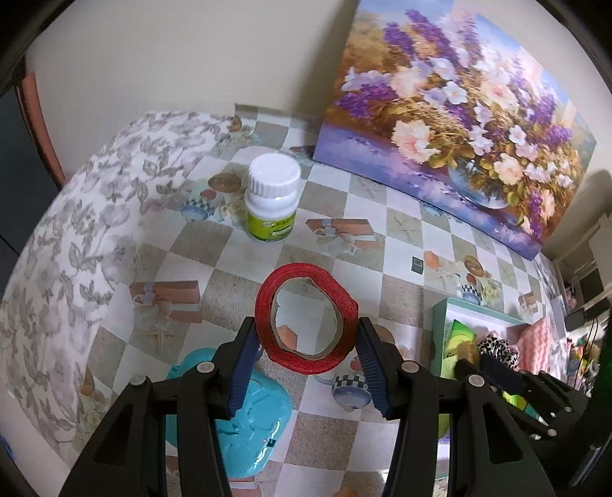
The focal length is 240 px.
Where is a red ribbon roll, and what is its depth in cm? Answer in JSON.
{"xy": [300, 363], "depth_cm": 11.1}
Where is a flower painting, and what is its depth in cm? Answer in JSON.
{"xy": [443, 111], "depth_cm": 26.5}
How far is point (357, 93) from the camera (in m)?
0.283
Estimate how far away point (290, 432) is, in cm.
18.7
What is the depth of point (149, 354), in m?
0.195
